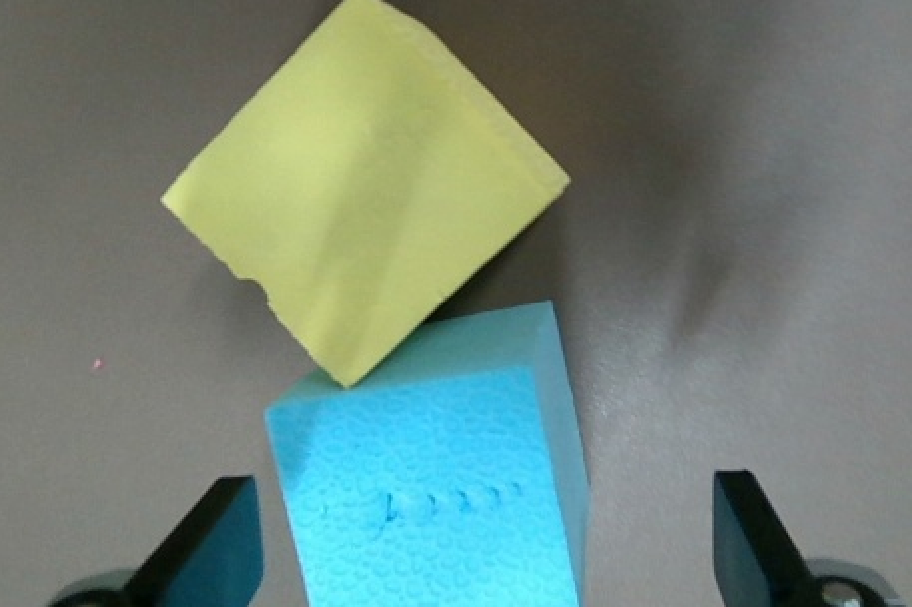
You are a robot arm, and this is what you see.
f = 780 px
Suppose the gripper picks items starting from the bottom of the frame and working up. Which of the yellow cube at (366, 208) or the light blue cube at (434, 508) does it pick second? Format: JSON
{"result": "the yellow cube"}
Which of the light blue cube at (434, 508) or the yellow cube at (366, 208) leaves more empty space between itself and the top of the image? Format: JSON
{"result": "the light blue cube"}
